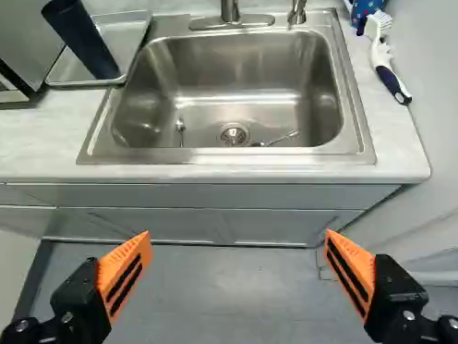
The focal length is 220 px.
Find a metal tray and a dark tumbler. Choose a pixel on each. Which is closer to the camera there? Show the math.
Metal tray: pixel (123, 29), depth ≈ 70.7 cm
Dark tumbler: pixel (66, 14), depth ≈ 45.0 cm
Depths: 45.0 < 70.7
Closer: dark tumbler
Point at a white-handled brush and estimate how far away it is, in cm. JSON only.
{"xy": [379, 21], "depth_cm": 54.1}
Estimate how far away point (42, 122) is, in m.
0.554
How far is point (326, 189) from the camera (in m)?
0.479
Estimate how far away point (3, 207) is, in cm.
69.2
